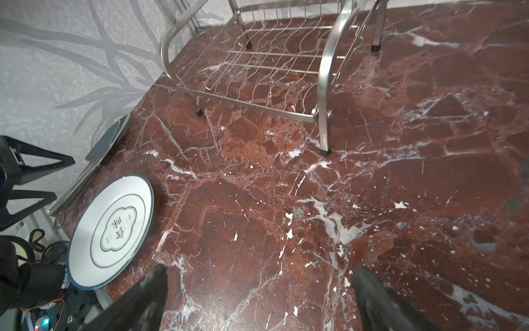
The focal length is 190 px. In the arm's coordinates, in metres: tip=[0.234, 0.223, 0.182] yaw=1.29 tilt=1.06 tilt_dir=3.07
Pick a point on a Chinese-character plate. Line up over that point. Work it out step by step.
Chinese-character plate: pixel (111, 230)
Going straight down, the gripper lands at: (303, 282)
Gap right in the picture ≈ -0.368 m
Gap up in the picture ≈ 0.090 m
Picture right, in the arm's axes = (cos(yaw), sin(yaw)) = (cos(1.29), sin(1.29)) = (0.277, 0.961)
Picture up, in the arm's axes = (-sin(yaw), cos(yaw)) = (-0.961, 0.277)
Move = gap right * picture right + gap up * picture up = -0.368 * (0.277, 0.961) + 0.090 * (-0.961, 0.277) = (-0.188, -0.329) m
Goal = tip + move = (0.234, 0.223) + (-0.188, -0.329) = (0.046, -0.106) m
Length of the move = sqrt((-0.188)^2 + (-0.329)^2) = 0.379 m
Lined up before moving (within 0.02 m)? 0.379 >= 0.02, so no
